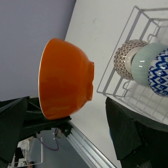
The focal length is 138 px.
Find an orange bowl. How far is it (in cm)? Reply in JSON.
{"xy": [64, 80], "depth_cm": 15.3}
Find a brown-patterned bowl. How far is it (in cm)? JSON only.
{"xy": [127, 57], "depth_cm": 34.9}
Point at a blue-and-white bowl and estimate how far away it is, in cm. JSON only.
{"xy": [165, 70], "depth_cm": 26.8}
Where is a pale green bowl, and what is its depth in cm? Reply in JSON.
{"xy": [146, 61], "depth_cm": 30.4}
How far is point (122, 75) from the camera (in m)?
0.391
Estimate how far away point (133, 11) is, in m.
0.508
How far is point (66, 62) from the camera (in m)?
0.157
